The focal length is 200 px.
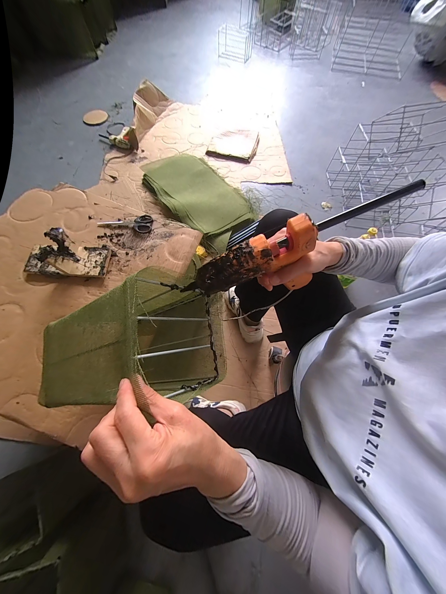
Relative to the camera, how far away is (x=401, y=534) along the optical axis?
6.25 inches

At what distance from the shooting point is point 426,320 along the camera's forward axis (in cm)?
22.3

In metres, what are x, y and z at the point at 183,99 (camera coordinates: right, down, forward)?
(-0.287, -1.452, 1.446)

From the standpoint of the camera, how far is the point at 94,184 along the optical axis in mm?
1107

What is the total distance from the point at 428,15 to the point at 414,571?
117.39 inches

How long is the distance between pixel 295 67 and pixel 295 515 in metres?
2.600

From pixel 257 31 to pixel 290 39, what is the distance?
0.306 meters

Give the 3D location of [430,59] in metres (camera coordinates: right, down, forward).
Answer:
(1.625, -1.860, 1.542)

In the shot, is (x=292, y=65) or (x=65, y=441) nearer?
(x=65, y=441)

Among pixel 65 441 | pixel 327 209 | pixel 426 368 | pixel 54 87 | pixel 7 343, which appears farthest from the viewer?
pixel 54 87

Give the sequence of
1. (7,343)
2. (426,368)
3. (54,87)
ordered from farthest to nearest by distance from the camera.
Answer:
(54,87) > (7,343) > (426,368)

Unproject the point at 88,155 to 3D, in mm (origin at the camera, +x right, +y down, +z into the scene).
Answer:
(-804, -848, 1180)

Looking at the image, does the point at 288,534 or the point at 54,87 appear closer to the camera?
the point at 288,534

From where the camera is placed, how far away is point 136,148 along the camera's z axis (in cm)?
120.9

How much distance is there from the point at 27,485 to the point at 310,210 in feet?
4.652

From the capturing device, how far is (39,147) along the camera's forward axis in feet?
3.867

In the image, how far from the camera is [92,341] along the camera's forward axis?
0.257 meters

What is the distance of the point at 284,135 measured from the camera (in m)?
1.295

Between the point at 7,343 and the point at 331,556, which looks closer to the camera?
the point at 331,556

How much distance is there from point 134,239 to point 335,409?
58.4 centimetres

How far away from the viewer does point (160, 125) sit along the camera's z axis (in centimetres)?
128.6

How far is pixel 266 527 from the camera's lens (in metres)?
0.214

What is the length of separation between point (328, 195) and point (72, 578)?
1606 mm
